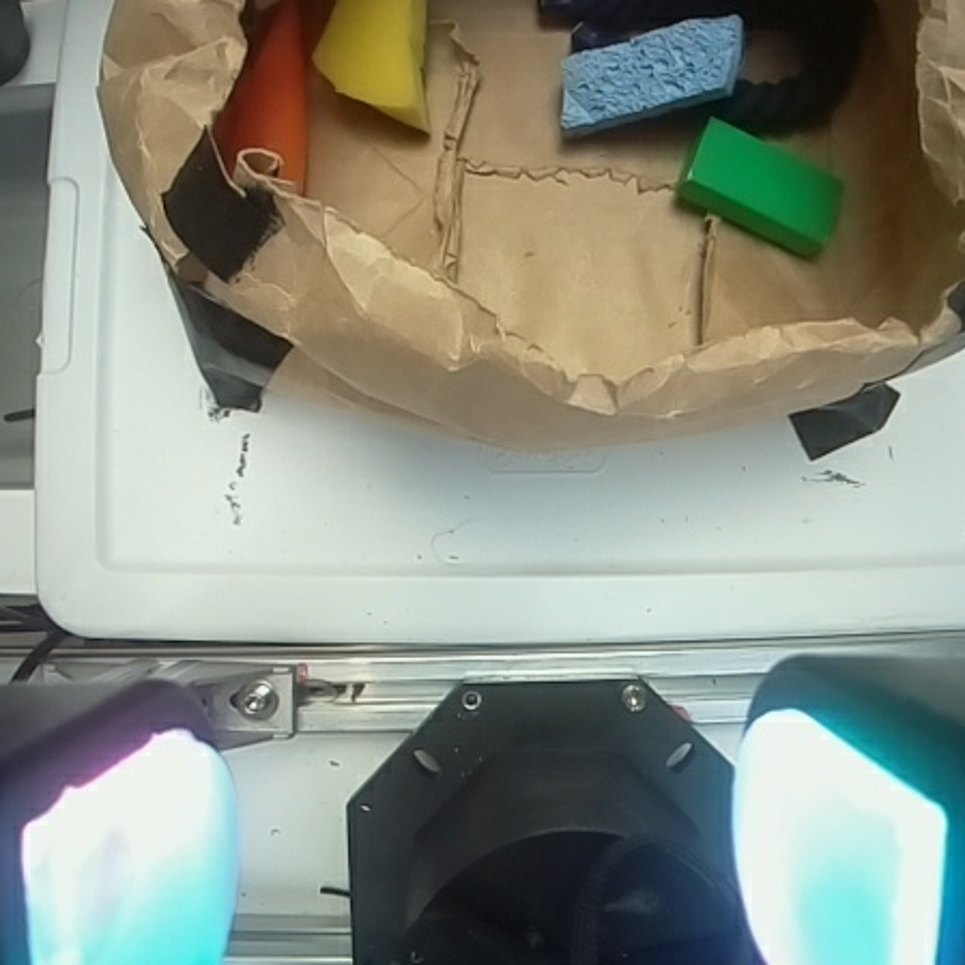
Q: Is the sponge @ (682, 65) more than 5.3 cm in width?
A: no
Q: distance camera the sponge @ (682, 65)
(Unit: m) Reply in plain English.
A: The z-distance from the camera to the sponge @ (682, 65) is 0.247 m.
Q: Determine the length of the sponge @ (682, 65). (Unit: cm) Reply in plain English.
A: From one end to the other, the sponge @ (682, 65) is roughly 6.5 cm.
